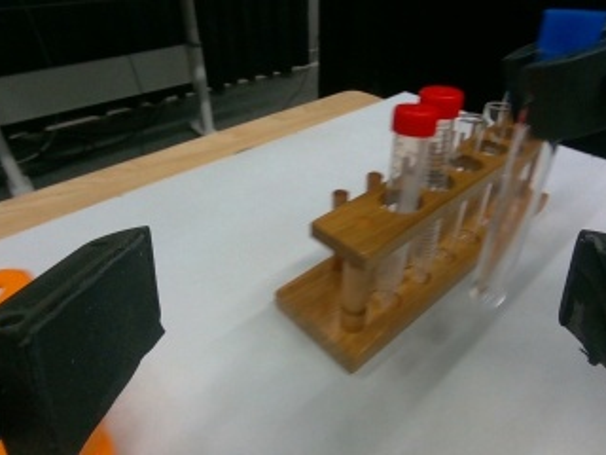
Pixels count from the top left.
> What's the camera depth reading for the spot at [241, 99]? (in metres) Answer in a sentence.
The range from the camera to the spot at [241, 99] is 2.23 meters.
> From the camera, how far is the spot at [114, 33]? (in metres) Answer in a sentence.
The camera is separated from the spot at [114, 33] by 1.75 meters.
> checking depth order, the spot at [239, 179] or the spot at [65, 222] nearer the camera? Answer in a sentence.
Of the spot at [239, 179] and the spot at [65, 222], nearest the camera position is the spot at [65, 222].
